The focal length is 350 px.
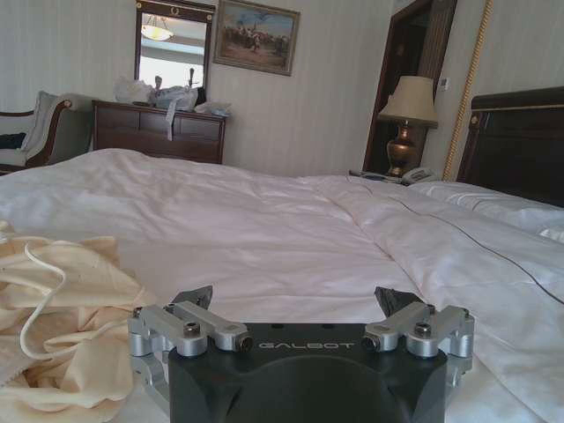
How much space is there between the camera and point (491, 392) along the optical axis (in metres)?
0.357

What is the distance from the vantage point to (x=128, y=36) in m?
3.340

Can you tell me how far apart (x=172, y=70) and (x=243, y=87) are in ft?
2.380

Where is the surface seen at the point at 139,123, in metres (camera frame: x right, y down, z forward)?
(-1.244, -0.816, 3.096)

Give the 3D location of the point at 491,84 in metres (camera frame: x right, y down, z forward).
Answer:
(1.279, -0.779, 2.043)

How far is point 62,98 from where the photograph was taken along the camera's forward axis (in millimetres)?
2785

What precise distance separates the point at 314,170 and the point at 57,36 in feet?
9.406

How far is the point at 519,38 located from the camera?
1.864 metres

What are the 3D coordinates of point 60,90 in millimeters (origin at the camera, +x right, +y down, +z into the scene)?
(-2161, -1233, 3395)

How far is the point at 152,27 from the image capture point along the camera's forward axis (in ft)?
10.836

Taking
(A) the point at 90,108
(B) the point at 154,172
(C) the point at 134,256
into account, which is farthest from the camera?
(A) the point at 90,108

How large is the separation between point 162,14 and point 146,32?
227mm

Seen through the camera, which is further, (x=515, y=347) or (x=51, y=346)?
(x=515, y=347)

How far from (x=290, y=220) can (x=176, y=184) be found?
19.20 inches

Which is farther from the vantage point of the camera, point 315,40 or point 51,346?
point 315,40

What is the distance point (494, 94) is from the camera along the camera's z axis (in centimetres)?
192.3

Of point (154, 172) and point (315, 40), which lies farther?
point (315, 40)

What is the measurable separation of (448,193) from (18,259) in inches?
68.50

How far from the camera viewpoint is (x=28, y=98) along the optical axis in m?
3.382

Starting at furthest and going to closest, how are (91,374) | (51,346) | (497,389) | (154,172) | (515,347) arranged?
(154,172) → (515,347) → (497,389) → (51,346) → (91,374)

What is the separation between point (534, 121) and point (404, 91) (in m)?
0.943

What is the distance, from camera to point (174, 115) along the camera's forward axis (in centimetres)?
310.8

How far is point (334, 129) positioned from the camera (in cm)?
381.0
